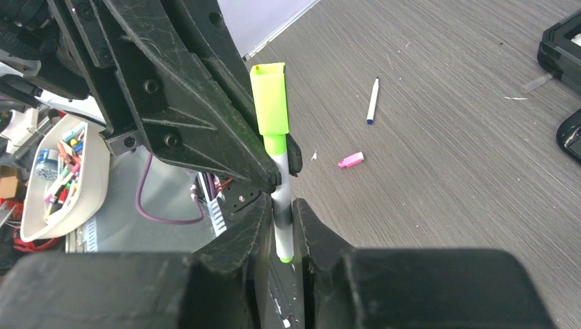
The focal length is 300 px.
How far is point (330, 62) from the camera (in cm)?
56.5
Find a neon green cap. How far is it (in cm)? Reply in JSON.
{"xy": [267, 73], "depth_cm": 10.3}
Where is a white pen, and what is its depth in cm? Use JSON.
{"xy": [376, 85], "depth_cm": 49.5}
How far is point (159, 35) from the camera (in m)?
0.122
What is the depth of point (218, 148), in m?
0.141
